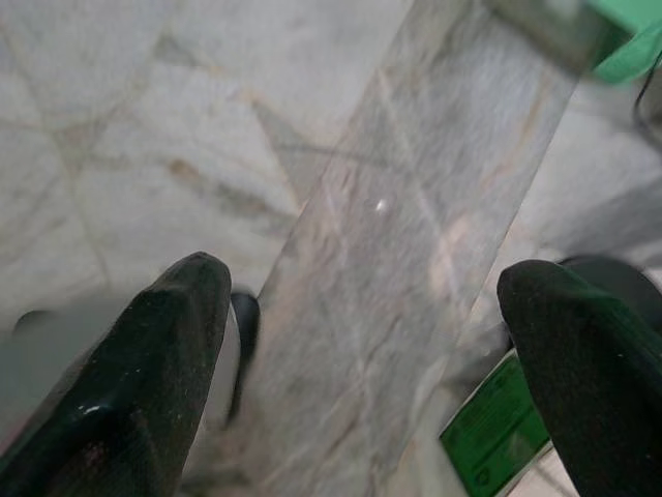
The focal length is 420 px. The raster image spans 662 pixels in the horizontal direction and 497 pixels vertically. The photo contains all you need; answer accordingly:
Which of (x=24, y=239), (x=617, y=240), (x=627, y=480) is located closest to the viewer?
(x=627, y=480)

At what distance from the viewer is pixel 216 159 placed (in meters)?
0.641

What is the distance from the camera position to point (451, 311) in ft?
2.192

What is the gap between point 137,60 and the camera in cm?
63.7

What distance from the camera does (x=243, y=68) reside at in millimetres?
651

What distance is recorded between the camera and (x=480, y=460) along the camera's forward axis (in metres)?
0.550

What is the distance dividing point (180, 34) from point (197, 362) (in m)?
0.698

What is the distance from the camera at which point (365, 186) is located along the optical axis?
26.07 inches

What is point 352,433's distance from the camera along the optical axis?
2.120 feet

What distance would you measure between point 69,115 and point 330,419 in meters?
0.615

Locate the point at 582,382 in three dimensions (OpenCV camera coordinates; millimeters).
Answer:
(43, 24, 69)

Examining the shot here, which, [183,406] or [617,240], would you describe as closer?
[183,406]

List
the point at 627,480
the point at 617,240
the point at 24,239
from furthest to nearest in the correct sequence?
1. the point at 617,240
2. the point at 24,239
3. the point at 627,480

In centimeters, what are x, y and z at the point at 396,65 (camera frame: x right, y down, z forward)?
(10.7, -29.2, 67.8)

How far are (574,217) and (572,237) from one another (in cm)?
3.4

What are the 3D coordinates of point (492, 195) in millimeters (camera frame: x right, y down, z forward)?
(268, -80, 685)

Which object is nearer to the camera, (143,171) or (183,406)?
(183,406)

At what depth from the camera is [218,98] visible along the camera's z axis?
2.116ft

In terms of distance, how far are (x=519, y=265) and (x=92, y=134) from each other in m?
0.691

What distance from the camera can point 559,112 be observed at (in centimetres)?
70.7

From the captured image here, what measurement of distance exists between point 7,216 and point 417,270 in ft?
2.062

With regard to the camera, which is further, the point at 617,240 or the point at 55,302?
the point at 617,240

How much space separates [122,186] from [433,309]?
0.521 metres
